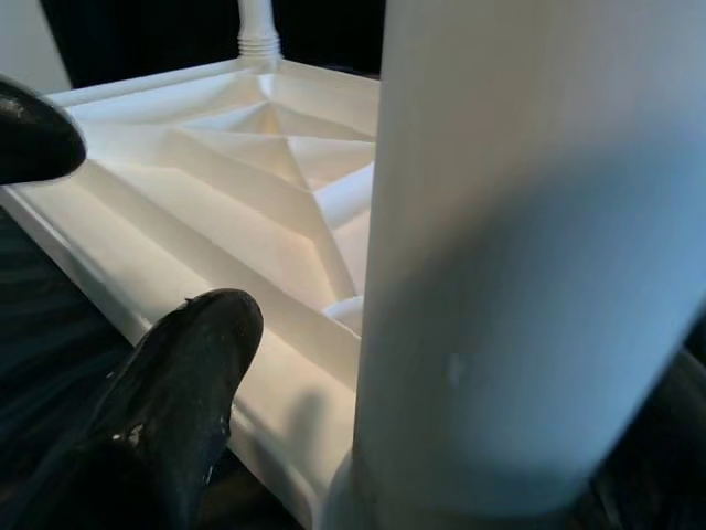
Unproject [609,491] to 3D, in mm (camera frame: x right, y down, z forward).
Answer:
(36, 33, 62)

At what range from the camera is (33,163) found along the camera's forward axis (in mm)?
102

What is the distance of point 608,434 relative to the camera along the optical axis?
2.40 inches

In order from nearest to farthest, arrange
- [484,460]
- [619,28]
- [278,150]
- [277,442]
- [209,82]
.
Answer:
1. [619,28]
2. [484,460]
3. [277,442]
4. [278,150]
5. [209,82]

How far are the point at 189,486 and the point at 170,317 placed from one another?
0.095 feet

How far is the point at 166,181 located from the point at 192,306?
21.8 centimetres

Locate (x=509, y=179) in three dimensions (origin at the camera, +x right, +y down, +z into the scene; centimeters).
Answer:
(1.7, -0.9, 4.8)

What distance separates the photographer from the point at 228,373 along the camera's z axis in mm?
78

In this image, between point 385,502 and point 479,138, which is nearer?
point 479,138

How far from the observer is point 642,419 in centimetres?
6.1

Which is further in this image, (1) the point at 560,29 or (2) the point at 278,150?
(2) the point at 278,150

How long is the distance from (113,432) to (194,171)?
0.811 feet

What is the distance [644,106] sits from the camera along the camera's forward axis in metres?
0.040

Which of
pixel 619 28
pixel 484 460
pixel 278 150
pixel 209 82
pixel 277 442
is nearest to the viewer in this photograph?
pixel 619 28

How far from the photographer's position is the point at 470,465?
0.060 meters

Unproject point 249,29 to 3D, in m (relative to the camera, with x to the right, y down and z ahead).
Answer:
(-0.114, -0.257, 0.488)

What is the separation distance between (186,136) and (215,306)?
0.255 meters

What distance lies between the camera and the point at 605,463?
0.208 ft

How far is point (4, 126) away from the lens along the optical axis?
97mm

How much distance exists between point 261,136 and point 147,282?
0.156 m

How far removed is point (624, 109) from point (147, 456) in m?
0.067

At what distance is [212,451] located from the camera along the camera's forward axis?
73 millimetres

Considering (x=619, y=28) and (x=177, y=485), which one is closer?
(x=619, y=28)
